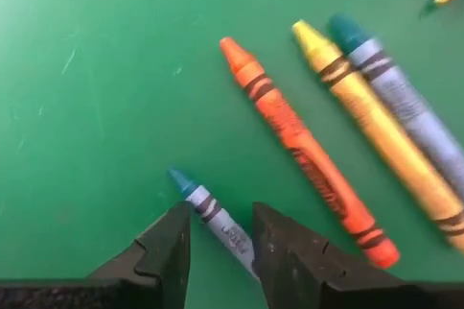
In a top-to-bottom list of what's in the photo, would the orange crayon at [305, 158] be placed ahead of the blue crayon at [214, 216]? yes
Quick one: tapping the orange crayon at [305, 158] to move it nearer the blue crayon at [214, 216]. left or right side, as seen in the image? right
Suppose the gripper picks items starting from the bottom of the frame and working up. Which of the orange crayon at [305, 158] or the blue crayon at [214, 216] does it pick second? the orange crayon
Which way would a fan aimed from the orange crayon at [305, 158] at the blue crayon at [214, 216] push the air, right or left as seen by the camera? left
